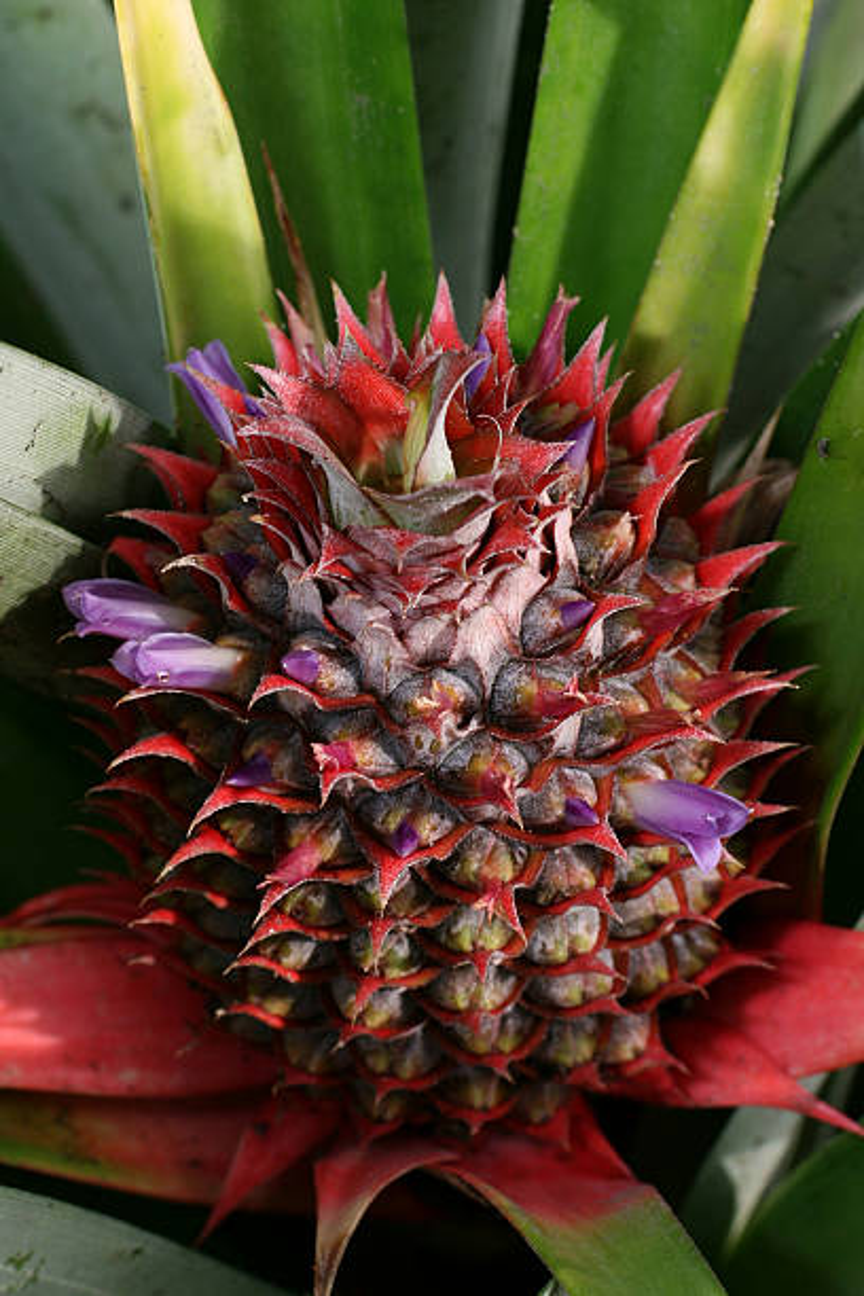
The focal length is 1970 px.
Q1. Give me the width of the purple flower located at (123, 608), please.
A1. approximately 0.7 centimeters

